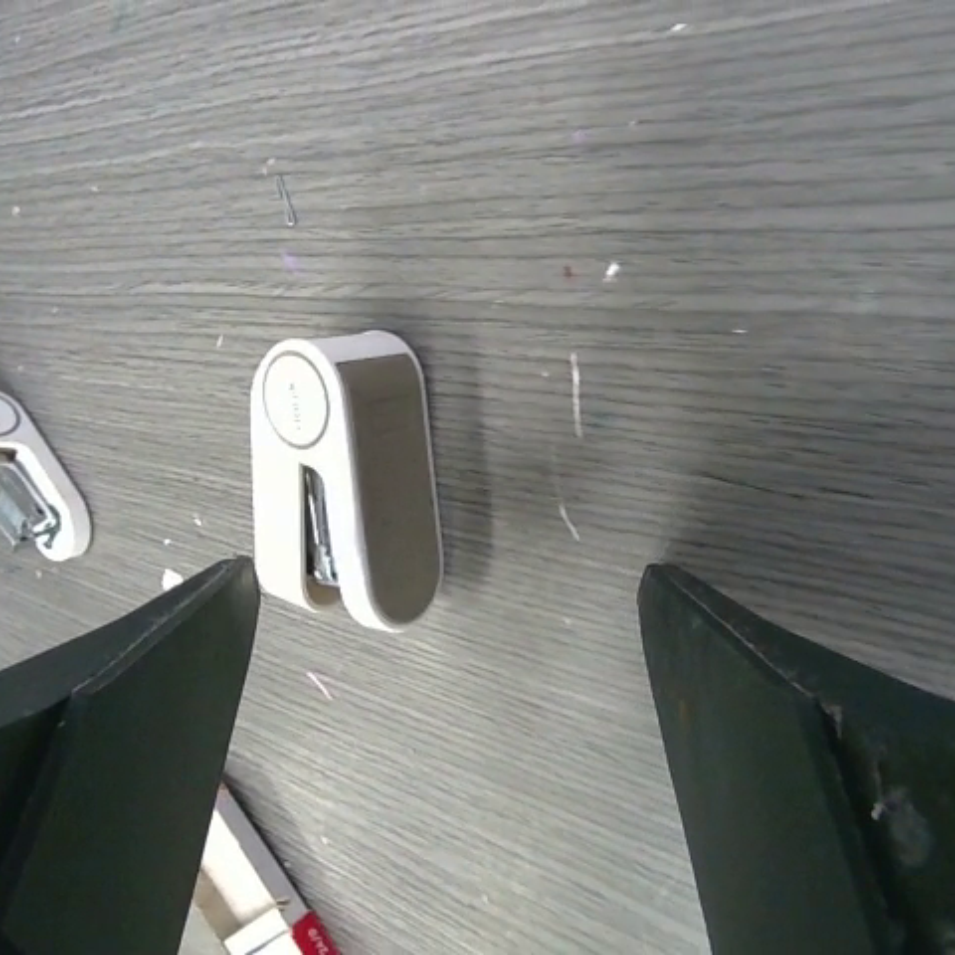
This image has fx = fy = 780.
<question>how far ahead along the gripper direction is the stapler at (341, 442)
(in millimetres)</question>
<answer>~25 millimetres</answer>
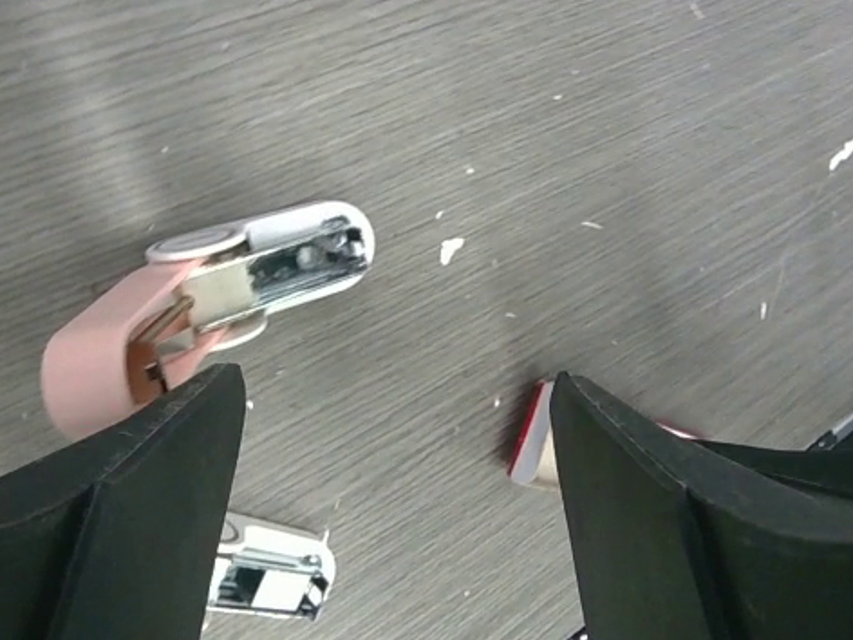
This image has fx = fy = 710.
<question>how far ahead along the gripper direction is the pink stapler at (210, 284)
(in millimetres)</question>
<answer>~36 millimetres</answer>
